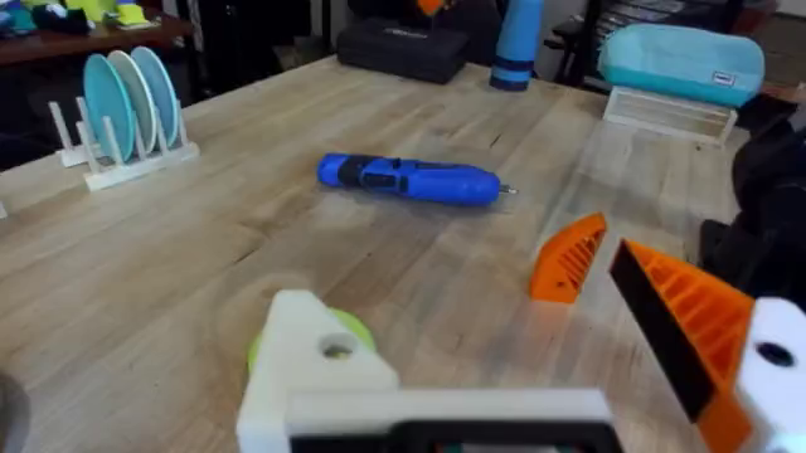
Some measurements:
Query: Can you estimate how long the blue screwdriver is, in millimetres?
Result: It comes to about 234 mm.
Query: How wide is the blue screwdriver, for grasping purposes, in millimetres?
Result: Close to 43 mm.
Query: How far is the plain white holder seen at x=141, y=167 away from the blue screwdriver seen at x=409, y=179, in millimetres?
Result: Estimated: 305 mm.
